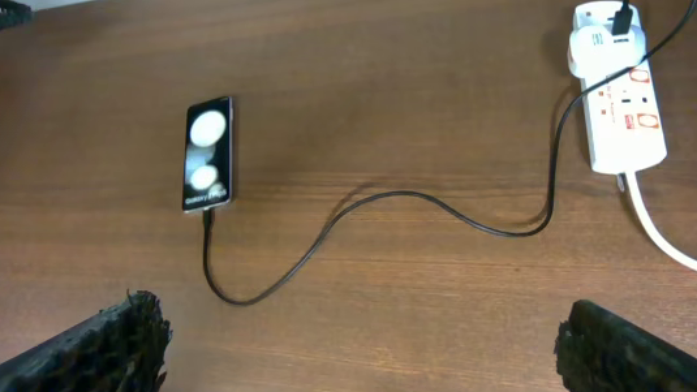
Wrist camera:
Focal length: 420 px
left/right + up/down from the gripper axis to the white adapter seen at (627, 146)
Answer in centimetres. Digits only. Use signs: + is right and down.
(+25.4, +8.7)

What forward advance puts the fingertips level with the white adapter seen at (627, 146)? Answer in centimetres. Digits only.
31.4

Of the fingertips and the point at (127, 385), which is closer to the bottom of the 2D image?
the point at (127, 385)

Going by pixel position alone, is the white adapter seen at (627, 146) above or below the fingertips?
above

